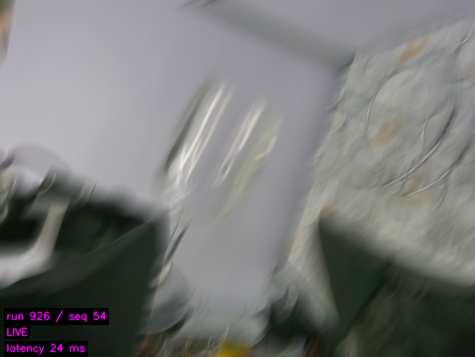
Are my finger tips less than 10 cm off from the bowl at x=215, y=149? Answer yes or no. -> yes
